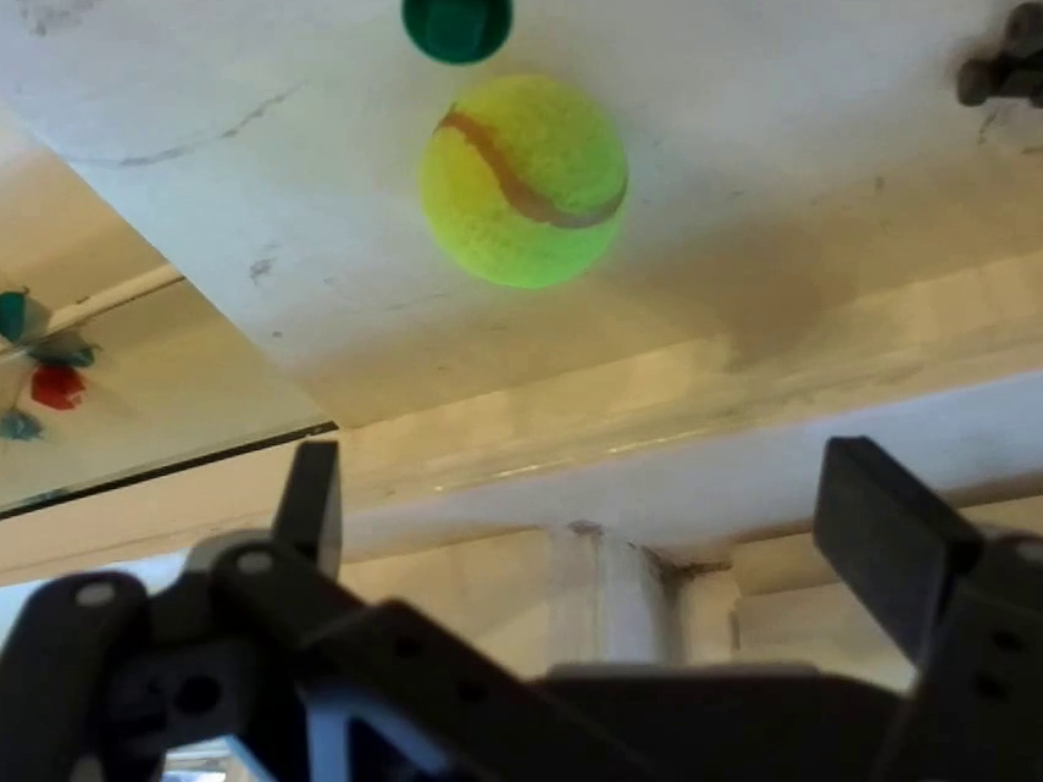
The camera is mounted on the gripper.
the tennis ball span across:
0.059 m
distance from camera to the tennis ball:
0.242 m
